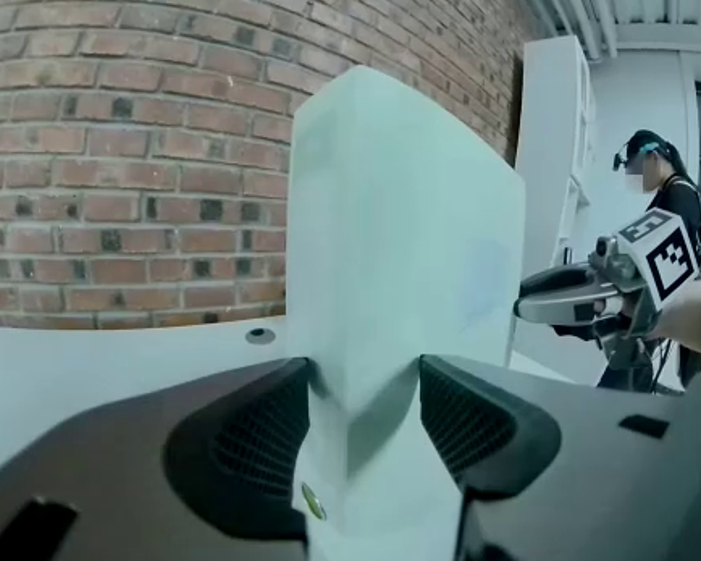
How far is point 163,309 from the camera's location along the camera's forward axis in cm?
44.8

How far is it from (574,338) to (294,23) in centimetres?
140.5

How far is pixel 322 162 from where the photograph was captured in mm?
87

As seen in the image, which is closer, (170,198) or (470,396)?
(470,396)

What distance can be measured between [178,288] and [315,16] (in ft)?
2.166

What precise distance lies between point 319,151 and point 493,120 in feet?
3.667

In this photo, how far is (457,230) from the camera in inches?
4.30

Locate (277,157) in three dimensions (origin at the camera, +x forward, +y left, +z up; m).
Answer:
(0.456, 0.157, 0.250)

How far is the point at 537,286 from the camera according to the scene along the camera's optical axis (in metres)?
0.240

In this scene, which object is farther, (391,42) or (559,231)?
(559,231)

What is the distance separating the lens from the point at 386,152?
3.33 inches

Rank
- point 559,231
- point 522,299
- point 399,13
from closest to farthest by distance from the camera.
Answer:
point 522,299
point 399,13
point 559,231

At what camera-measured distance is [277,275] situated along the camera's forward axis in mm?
558

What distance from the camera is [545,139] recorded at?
29.12 inches

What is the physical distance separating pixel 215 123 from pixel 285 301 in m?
0.416

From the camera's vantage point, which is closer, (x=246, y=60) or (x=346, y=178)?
(x=346, y=178)

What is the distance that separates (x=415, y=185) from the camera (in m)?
0.093

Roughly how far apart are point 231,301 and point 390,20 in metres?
0.829

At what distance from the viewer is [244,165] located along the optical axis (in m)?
0.431

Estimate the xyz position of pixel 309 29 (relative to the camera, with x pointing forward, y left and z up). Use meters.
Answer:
(0.360, 0.102, 0.534)

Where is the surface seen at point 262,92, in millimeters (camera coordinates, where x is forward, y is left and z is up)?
(384, 184, 364)

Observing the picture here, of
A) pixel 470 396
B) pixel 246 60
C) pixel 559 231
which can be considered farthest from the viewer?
pixel 559 231

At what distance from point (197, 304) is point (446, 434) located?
1.761ft
